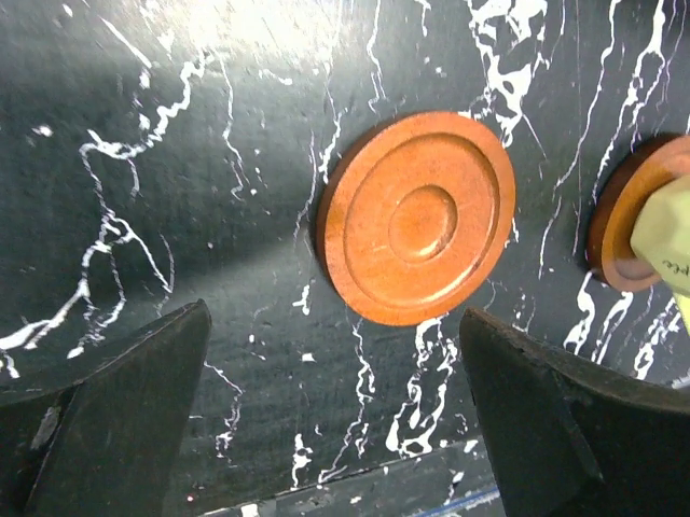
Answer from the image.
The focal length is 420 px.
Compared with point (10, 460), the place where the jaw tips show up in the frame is higher.
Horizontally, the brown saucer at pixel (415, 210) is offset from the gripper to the right.
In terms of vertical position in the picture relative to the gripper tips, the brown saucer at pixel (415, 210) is further up.
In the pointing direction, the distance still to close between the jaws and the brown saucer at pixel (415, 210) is 73 mm.
